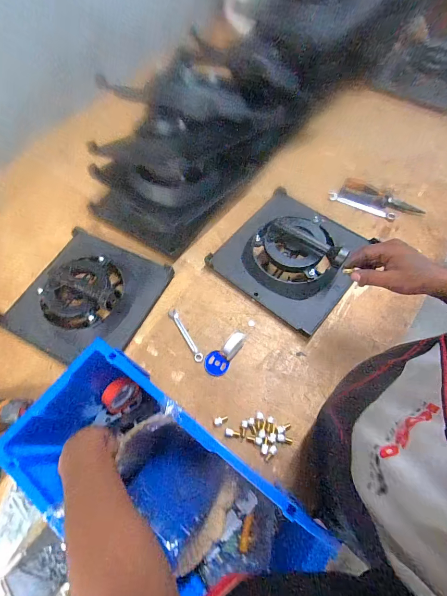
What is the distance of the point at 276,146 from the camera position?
801 mm

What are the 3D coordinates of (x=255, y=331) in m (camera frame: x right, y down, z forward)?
(0.070, 0.073, 0.634)

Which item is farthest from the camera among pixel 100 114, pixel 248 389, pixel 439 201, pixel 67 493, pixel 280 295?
pixel 100 114

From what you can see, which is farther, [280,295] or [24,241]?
[24,241]

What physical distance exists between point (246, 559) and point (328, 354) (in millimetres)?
376

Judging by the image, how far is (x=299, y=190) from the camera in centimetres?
81.8

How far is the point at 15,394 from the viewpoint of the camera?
605 millimetres

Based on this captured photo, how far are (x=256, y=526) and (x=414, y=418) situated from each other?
0.39 meters

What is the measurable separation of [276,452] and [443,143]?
3.291ft

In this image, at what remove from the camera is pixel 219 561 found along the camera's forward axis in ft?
1.49

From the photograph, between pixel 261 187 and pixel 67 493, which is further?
pixel 261 187

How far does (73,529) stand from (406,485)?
0.32 metres

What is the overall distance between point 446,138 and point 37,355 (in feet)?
4.13

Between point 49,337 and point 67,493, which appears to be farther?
point 49,337

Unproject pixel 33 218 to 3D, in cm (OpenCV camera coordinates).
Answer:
(-53.5, -22.5, 81.9)

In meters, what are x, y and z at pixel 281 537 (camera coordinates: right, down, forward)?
(0.092, 0.380, 0.463)

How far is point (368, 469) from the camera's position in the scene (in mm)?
222

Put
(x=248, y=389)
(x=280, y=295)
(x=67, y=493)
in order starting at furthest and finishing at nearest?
1. (x=280, y=295)
2. (x=248, y=389)
3. (x=67, y=493)

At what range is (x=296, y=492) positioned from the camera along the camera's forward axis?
49.3 centimetres

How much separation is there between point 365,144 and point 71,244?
876mm

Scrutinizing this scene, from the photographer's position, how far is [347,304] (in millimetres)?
648

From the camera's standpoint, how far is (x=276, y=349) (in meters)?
0.62

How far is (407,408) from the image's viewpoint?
0.24 metres
